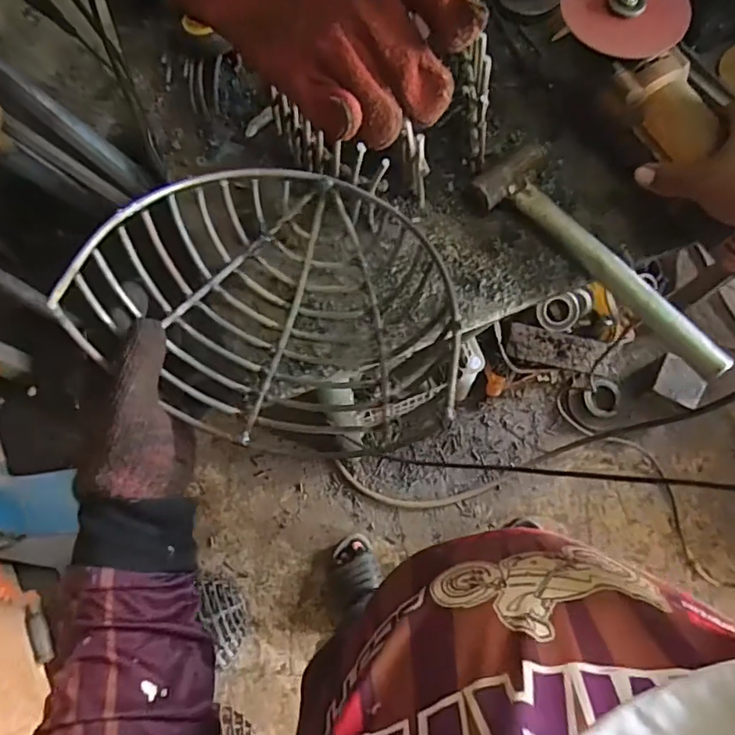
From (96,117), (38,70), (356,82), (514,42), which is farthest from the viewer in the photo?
(96,117)

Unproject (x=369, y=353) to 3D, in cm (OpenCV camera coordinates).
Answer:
(0.2, -1.1, 44.5)

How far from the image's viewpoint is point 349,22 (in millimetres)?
380

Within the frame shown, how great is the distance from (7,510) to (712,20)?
4.031 feet

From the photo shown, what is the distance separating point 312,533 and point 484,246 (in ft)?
3.15

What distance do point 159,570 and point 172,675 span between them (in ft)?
0.20

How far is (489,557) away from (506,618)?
60mm

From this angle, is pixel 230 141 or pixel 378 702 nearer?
pixel 378 702

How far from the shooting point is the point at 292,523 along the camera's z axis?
1291mm

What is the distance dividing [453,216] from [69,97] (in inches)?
43.10

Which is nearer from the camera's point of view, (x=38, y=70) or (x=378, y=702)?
(x=378, y=702)

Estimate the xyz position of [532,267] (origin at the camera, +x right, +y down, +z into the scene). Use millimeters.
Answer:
(137, -84, 467)

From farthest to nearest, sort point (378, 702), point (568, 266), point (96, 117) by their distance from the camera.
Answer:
point (96, 117) > point (568, 266) > point (378, 702)

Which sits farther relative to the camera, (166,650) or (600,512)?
(600,512)

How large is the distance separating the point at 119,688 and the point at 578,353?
105.7 centimetres

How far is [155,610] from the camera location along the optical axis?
335mm

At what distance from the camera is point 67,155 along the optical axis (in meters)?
1.11

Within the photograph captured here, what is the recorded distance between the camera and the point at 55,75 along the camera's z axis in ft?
3.80

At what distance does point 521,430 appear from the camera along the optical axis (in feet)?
4.31

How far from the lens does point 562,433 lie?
129.4 cm

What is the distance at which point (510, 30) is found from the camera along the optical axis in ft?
1.78

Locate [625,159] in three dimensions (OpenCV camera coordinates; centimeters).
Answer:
(23.4, -18.8, 50.9)

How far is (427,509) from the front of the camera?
128.1 centimetres
